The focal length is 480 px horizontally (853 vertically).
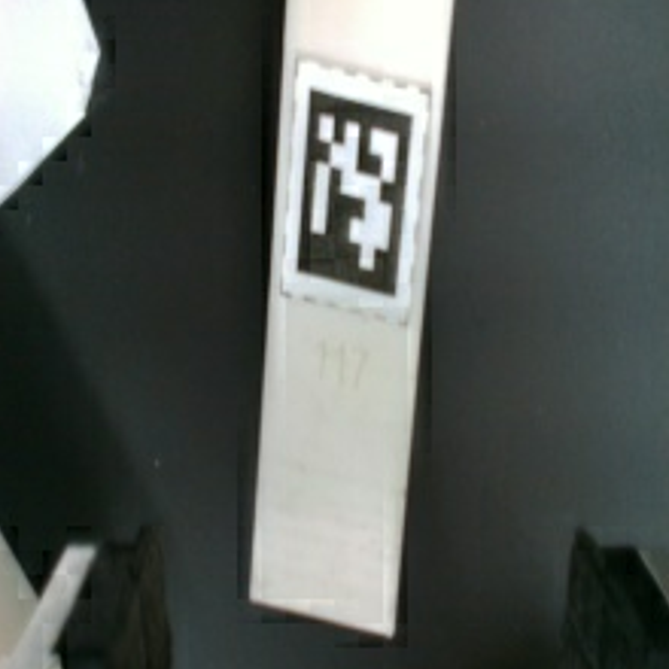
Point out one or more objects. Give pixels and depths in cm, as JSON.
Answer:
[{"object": "white leg", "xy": [354, 326], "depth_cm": 9.4}]

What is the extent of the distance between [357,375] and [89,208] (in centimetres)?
7.7

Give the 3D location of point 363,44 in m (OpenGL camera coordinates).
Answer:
(0.005, 0.030, -0.089)

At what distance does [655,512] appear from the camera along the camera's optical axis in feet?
0.419

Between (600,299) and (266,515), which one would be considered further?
(600,299)

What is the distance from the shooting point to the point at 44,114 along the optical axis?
0.122 metres

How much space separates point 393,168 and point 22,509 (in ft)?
0.380

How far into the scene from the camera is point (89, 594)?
7.3 cm

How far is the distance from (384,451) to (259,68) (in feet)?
0.205

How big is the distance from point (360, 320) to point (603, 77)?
0.073 metres

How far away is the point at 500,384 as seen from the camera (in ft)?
0.412

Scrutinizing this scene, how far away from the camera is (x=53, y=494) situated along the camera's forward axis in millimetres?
134

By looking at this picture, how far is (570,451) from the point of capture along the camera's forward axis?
0.127 metres

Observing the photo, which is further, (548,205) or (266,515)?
(548,205)

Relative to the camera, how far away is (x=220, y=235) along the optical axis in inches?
4.89

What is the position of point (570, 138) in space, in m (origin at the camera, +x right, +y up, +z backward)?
(0.058, 0.027, -0.118)

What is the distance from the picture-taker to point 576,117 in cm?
11.8
